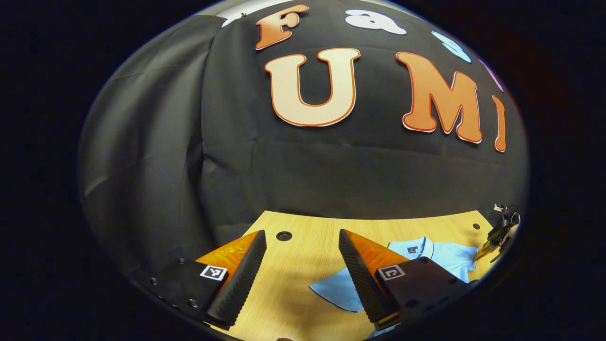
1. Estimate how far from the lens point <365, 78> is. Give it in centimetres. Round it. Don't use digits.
Thirty-four centimetres
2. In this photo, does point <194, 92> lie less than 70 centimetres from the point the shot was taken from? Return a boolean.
True
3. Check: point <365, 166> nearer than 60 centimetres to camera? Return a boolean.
True
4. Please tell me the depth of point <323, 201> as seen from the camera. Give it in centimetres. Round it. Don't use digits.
Fifty-six centimetres
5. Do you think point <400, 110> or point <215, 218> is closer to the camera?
Point <400, 110>
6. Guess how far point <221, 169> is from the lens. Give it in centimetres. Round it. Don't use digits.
Fifty-four centimetres
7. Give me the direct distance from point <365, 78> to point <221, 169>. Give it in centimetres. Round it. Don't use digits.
Sixty-two centimetres
